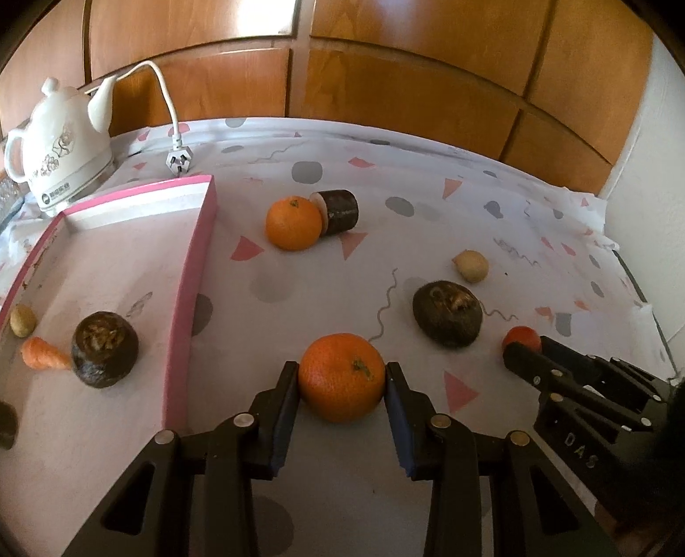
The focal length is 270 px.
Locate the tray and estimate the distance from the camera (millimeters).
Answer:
[191,272], 136 millimeters

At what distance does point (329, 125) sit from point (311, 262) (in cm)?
27.2

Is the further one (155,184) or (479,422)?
(155,184)

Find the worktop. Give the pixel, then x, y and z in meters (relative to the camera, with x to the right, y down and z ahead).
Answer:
[431,175], at (0.099, -0.116, 0.276)

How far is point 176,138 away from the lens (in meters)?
0.238

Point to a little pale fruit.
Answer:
[23,319]

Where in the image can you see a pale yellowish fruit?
[471,266]

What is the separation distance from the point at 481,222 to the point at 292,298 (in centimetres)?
23.5

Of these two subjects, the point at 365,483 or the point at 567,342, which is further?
the point at 567,342

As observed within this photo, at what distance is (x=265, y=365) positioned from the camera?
13.0 cm

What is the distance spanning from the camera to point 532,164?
0.414 metres

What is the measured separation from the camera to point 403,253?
215 mm

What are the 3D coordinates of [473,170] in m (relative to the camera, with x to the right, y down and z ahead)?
(0.211, -0.178, 0.377)

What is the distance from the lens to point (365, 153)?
1.106 ft

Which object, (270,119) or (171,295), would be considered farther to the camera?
(270,119)

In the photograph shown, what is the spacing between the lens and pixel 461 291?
0.528ft

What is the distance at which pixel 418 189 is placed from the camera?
0.279 m

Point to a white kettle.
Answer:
(64,158)

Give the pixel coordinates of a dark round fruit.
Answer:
(104, 349)

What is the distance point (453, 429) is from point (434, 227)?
8.34 inches

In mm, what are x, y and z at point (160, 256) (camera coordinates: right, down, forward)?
(-132, -18, 165)

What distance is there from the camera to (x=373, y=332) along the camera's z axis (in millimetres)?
157

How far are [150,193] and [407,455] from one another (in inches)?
10.12
